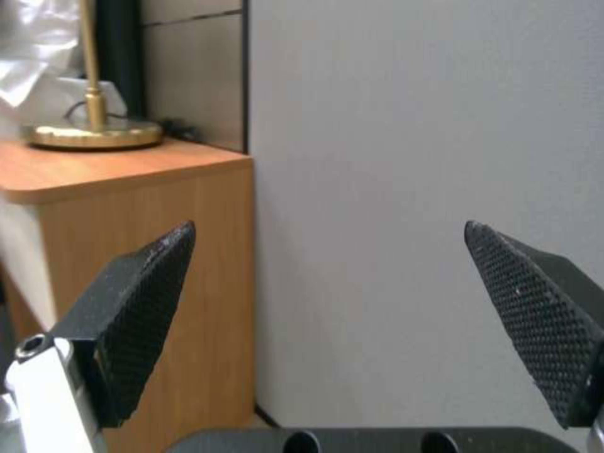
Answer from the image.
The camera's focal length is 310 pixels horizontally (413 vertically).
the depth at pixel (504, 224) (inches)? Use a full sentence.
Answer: The camera is separated from pixel (504, 224) by 13.8 inches.
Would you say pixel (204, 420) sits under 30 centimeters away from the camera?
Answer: No.
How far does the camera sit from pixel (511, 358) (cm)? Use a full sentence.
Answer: The camera sees pixel (511, 358) at a depth of 37.4 centimeters.
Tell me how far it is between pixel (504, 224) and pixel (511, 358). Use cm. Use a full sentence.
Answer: In the real scene, pixel (504, 224) and pixel (511, 358) are separated by 12.8 centimeters, point to point.
